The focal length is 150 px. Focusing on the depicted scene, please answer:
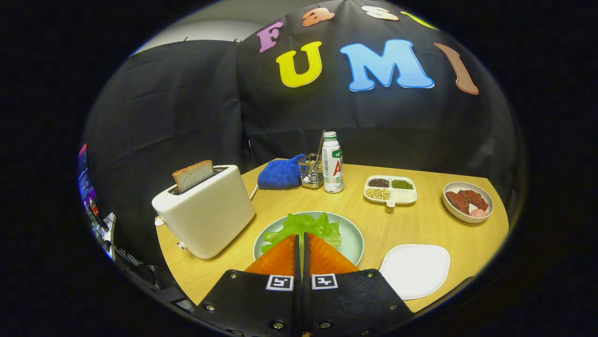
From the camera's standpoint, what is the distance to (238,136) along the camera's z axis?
41.84 inches

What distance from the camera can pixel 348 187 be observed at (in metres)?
0.50

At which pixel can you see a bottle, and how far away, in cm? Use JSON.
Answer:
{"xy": [332, 163], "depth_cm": 43.7}

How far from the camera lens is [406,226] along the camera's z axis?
10.59 inches

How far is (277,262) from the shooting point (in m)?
0.09

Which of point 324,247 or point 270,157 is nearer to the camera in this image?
point 324,247

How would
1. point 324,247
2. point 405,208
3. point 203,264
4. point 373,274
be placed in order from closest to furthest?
point 373,274
point 324,247
point 203,264
point 405,208

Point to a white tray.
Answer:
[415, 270]

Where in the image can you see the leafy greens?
(306,225)

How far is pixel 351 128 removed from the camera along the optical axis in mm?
610

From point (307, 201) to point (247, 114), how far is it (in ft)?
2.90

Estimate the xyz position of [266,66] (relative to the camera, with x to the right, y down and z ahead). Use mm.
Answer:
(-229, -772, 702)

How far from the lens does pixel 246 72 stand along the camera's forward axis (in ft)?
2.64

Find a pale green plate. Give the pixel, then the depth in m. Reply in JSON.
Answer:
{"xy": [353, 243], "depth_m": 0.249}

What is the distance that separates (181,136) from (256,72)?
693mm

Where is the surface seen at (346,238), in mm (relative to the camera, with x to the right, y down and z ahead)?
(84, 144, 267)

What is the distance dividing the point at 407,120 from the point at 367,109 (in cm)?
17.1

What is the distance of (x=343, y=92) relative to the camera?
1.827ft

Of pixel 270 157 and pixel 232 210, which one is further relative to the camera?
pixel 270 157

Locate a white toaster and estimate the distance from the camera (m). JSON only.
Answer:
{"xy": [204, 216], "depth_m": 0.235}

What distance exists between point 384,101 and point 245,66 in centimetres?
99.8

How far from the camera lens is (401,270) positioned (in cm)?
16.1

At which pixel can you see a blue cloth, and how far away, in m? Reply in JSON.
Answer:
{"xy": [280, 174], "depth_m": 0.538}
